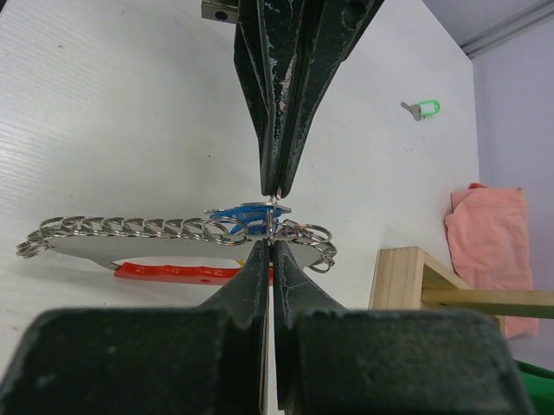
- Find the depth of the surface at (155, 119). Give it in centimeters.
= 25.3
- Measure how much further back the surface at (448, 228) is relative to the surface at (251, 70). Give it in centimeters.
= 34.7
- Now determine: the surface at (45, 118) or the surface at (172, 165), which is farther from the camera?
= surface at (172, 165)
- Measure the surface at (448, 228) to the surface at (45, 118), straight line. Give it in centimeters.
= 50.8
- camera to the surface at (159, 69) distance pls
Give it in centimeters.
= 26.2
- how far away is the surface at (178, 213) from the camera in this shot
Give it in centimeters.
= 25.2
